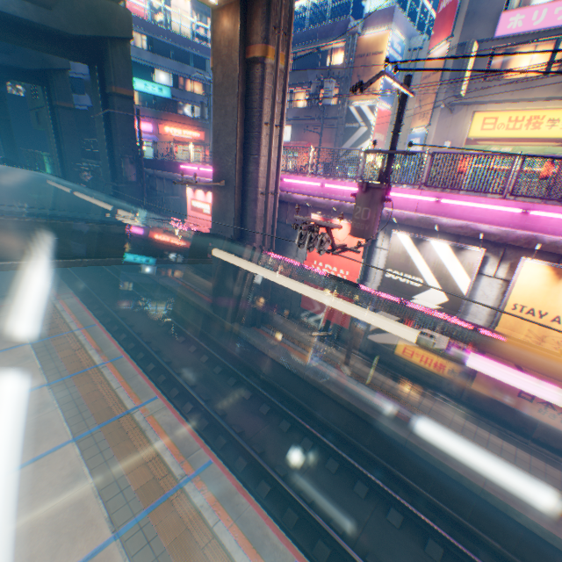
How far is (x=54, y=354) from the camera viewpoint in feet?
35.1

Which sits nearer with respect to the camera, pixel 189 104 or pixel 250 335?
pixel 250 335

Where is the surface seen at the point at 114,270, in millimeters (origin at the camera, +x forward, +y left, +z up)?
(21906, 12973, 787)

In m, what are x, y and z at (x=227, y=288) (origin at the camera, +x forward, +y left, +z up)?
(13.42, 2.54, -0.36)

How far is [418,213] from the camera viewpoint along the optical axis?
9.75 meters

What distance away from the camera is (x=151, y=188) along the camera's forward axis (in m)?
22.1

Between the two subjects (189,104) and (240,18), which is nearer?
(240,18)

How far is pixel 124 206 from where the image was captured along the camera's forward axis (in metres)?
4.39

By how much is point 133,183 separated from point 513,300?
22893mm

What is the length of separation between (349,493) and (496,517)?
12.2ft

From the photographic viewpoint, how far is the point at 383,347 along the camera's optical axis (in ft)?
38.0

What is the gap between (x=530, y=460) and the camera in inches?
327

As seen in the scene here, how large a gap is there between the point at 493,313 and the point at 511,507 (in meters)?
5.07

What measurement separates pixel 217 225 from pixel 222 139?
11.7ft

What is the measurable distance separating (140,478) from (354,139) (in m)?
25.9

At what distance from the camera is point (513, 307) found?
7.88 m

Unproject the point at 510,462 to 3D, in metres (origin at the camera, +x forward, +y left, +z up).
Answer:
(8.19, -6.69, -5.28)

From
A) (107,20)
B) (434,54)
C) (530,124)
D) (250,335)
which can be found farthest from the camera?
(434,54)

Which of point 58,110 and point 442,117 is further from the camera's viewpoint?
point 58,110

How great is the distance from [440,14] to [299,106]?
13.3 m

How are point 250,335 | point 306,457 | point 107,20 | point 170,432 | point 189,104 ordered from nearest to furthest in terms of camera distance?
point 170,432 → point 306,457 → point 250,335 → point 107,20 → point 189,104

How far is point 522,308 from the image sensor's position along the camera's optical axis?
775cm

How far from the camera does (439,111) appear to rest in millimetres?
17500
